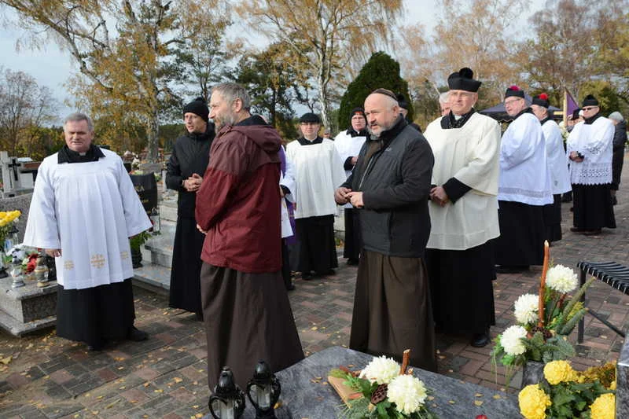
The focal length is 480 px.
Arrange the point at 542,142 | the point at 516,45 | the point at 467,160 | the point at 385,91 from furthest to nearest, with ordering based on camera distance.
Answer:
the point at 516,45 → the point at 542,142 → the point at 467,160 → the point at 385,91

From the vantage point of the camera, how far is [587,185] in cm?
827

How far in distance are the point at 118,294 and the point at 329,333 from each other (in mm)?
1972

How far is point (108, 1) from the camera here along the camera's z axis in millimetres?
19328

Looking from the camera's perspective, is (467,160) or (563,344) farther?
(467,160)

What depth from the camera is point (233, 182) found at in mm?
2955

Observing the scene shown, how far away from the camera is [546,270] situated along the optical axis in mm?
2234

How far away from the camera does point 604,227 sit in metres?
8.50

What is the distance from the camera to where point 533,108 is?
7578 mm

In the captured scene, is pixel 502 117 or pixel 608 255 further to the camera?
pixel 502 117

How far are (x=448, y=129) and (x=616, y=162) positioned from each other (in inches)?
296

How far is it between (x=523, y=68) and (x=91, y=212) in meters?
35.8

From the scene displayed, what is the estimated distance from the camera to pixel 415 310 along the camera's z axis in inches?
130

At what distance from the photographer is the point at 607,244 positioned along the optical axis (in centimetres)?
745

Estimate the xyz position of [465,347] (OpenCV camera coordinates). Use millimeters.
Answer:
(1275, 1166, 4082)

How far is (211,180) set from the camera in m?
3.01

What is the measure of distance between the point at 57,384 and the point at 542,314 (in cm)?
355

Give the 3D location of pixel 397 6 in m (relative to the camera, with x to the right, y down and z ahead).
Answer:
(4.24, -10.37, 24.64)

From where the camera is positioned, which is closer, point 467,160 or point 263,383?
point 263,383

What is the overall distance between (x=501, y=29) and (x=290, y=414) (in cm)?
3449

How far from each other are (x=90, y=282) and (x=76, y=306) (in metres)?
0.26

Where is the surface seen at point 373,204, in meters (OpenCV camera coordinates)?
(0.40, -0.03, 3.25)

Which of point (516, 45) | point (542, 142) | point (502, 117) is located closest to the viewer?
point (542, 142)
